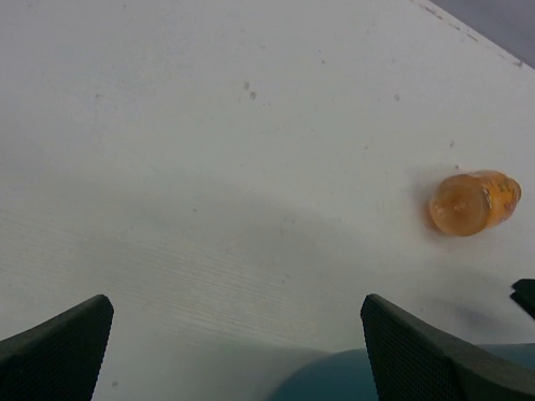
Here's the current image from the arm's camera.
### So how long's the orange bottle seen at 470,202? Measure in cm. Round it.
9 cm.

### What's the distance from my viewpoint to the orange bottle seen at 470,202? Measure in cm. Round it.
41 cm.

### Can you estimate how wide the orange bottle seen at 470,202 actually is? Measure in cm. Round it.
6 cm.

